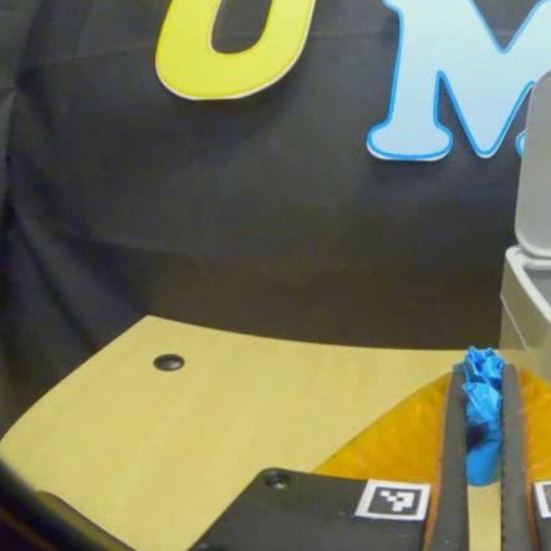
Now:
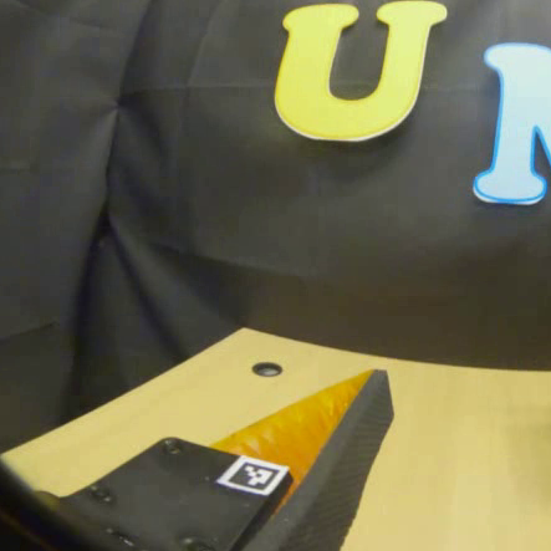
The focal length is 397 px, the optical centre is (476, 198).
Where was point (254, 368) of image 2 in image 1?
[156, 362]
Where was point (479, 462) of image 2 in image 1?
hidden
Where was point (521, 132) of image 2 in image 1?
[423, 78]
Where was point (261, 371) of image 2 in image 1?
[163, 364]
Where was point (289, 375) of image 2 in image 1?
[191, 367]
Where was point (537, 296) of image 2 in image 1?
[451, 266]
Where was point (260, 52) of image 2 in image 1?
[146, 12]
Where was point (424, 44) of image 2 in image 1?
out of view
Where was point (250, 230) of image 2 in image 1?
[140, 208]
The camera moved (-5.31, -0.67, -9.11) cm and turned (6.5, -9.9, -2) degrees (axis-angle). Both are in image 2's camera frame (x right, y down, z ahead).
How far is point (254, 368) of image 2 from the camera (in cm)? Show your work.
Match in image 1: (156, 362)
Lens distortion: too large to triangulate
Depth ≈ 60.2 cm
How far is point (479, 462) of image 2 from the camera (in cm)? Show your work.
Match in image 1: hidden, so can't triangulate
Depth ≈ 43.6 cm
